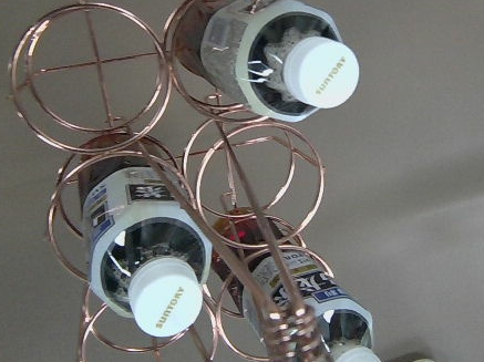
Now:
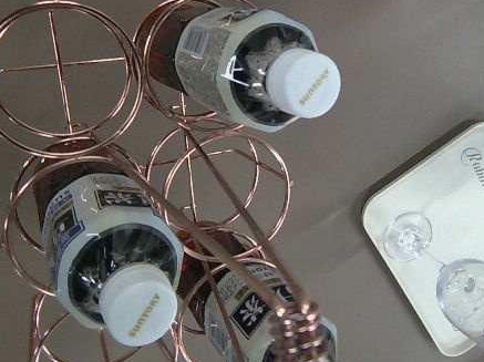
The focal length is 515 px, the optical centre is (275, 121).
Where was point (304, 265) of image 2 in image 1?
out of view
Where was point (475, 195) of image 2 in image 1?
out of view
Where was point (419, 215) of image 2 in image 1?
out of view
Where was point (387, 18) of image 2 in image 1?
[361, 242]
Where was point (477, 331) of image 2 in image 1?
out of view
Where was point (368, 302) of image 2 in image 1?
out of view
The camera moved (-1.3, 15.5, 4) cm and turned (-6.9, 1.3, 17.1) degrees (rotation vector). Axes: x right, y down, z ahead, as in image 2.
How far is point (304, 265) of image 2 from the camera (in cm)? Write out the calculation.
Match in image 1: out of view, so can't triangulate
Depth by eye ≈ 64.2 cm
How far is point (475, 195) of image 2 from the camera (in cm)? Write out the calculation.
Match in image 1: out of view, so can't triangulate
Depth by eye ≈ 68.9 cm
